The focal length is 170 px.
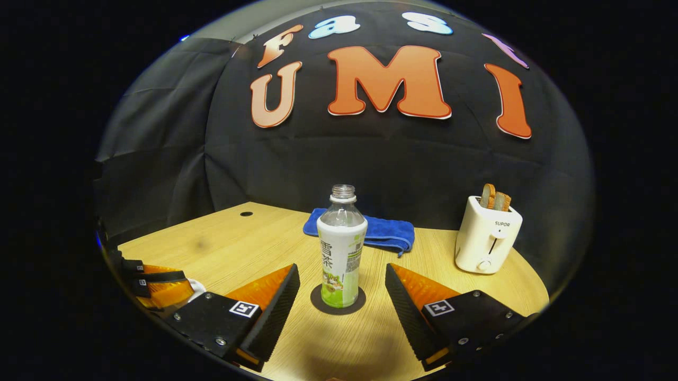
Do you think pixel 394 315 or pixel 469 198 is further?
pixel 469 198

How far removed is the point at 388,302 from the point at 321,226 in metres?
0.192

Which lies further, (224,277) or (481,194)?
(481,194)

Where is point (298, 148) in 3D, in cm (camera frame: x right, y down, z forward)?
(-14.0, -17.6, 53.7)

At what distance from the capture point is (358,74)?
38.2 centimetres

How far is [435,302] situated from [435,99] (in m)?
0.475

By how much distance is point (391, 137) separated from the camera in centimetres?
41.7

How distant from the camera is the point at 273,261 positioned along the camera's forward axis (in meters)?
0.325

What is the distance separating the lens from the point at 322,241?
18.0 centimetres

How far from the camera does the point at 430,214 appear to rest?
45.0cm

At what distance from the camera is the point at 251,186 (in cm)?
67.8

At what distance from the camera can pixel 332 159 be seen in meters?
0.506

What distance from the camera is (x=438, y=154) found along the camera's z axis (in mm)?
380

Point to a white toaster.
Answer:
(487, 238)

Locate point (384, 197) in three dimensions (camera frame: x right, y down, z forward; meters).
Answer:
(0.128, 0.007, 0.484)

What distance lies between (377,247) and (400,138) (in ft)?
1.052

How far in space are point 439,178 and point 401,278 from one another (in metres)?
0.384

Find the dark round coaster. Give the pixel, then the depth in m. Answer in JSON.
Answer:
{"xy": [317, 300], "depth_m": 0.221}

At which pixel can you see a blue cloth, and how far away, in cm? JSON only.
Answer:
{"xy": [381, 230], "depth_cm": 41.3}

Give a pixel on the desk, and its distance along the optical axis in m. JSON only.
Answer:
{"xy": [254, 238], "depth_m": 0.415}

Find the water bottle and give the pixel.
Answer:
(341, 248)
